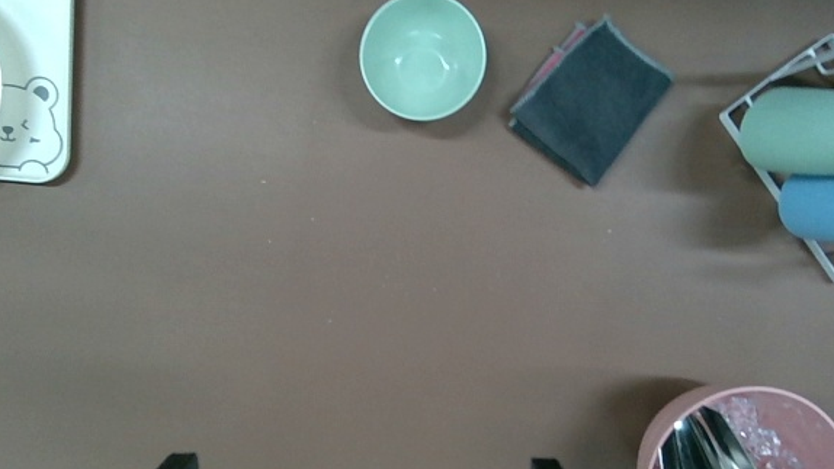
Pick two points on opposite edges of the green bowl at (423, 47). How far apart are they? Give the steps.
True span ≈ 12.1 cm
Edge pixels: (367, 28), (478, 83)
Span in pixels = √((478 − 367)² + (83 − 28)²) = 124 px
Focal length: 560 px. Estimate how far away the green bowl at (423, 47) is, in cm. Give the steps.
Distance from the camera = focal length × true span ÷ span in pixels = 560 × 12.1 ÷ 124 = 54.6 cm
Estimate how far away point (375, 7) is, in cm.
58.3
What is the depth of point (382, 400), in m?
0.619
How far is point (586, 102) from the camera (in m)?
0.572
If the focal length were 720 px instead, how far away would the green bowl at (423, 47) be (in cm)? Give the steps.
Distance from the camera = focal length × true span ÷ span in pixels = 720 × 12.1 ÷ 124 = 70.3 cm
